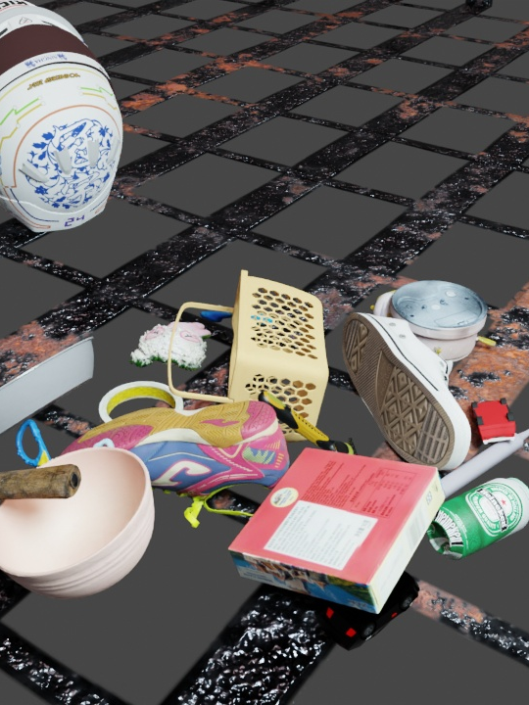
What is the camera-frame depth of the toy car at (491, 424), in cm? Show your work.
Edges: (488, 400), (500, 442)
Real size across the line of sight ≈ 4.7 cm
Size in the image = √((500 − 488)² + (442 − 400)²) = 44 px
Focal length ≈ 900 px
Distance from the camera = focal length × real size ÷ size in the image = 900 × 4.7 ÷ 44 = 96.1 cm
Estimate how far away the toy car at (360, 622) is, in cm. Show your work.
Edges: (322, 626), (419, 589)
Real size across the line of sight ≈ 8.8 cm
Size in the image = √((419 − 322)² + (626 − 589)²) = 104 px
Distance from the camera = focal length × real size ÷ size in the image = 900 × 8.8 ÷ 104 = 76.2 cm
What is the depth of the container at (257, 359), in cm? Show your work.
Edges: (170, 385), (327, 385)
Real size across the line of sight ≈ 17.4 cm
Size in the image = 327 − 170 = 157 px
Distance from the camera = focal length × real size ÷ size in the image = 900 × 17.4 ÷ 157 = 99.7 cm
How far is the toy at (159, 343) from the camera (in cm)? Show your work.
Edges: (131, 352), (205, 357)
Real size across the line of sight ≈ 9.3 cm
Size in the image = √((205 − 131)² + (357 − 352)²) = 74 px
Distance from the camera = focal length × real size ÷ size in the image = 900 × 9.3 ÷ 74 = 113.1 cm
